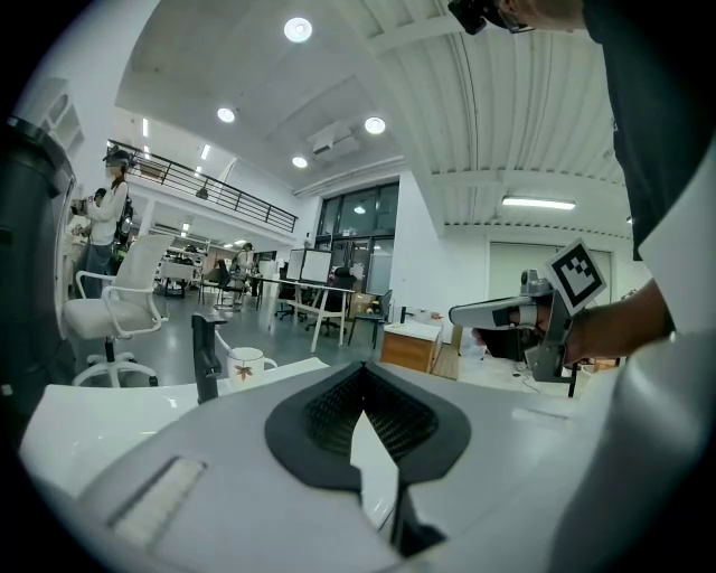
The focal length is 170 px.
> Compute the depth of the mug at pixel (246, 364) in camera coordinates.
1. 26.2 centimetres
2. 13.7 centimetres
1
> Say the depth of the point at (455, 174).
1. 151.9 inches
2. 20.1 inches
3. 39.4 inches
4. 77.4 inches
4
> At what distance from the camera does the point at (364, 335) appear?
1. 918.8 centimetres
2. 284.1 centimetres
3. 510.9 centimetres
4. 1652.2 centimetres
2
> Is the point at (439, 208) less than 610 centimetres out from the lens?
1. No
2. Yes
2
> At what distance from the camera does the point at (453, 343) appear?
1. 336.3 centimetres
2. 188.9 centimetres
1
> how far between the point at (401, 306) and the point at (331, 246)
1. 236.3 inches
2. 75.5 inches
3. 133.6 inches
3
